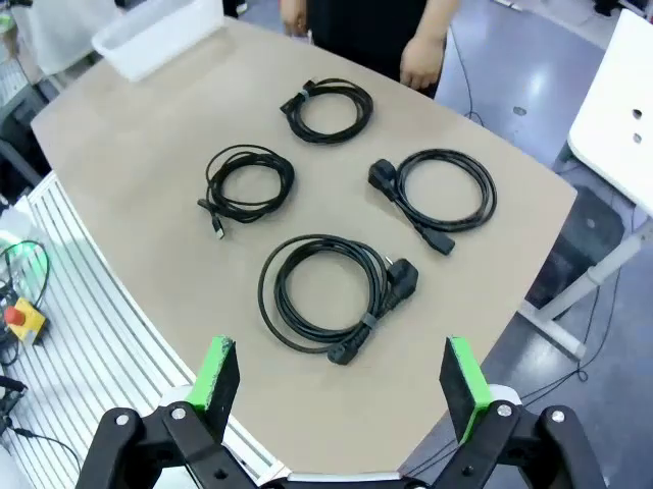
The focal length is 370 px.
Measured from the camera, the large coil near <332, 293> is 47.3 centimeters away.
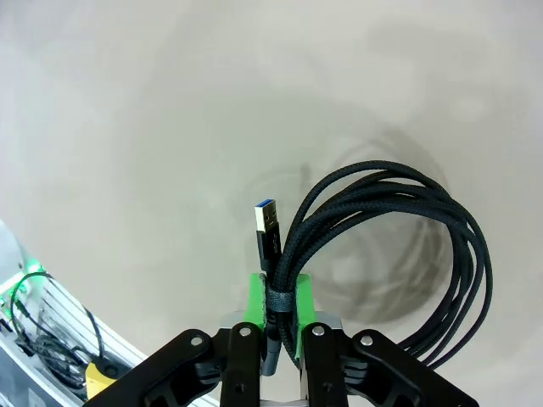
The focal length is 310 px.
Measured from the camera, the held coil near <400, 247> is 17.8 centimeters away.
